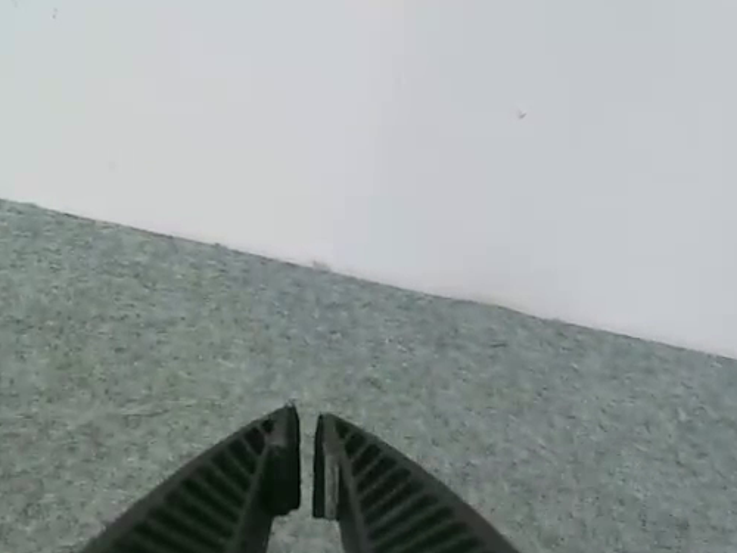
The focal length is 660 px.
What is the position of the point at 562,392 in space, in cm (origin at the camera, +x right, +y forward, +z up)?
(10.5, 35.9, -6.3)

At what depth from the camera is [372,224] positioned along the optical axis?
15.40 inches

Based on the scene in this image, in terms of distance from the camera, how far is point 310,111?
0.36m

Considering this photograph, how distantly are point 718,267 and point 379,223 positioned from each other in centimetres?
19.2

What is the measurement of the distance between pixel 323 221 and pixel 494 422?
0.15 metres

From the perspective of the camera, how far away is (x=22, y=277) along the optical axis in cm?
35.2

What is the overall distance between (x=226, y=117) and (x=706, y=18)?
239 mm

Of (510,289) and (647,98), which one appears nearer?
(647,98)

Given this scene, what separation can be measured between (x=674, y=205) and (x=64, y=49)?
0.33m

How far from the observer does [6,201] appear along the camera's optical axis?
0.40 meters

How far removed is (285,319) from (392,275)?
7.8cm

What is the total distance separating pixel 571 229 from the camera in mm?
376

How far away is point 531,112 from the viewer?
1.119ft

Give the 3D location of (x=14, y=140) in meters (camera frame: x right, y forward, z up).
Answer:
(-0.205, 0.385, 0.078)

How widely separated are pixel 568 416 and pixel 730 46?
0.629 ft

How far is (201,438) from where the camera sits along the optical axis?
11.56 inches

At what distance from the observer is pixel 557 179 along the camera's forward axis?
0.36 m

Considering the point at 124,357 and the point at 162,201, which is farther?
the point at 162,201

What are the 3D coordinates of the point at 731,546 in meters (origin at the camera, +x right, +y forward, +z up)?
(0.165, 0.302, -0.122)

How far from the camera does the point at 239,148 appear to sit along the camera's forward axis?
37.4 centimetres

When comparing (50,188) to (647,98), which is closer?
(647,98)
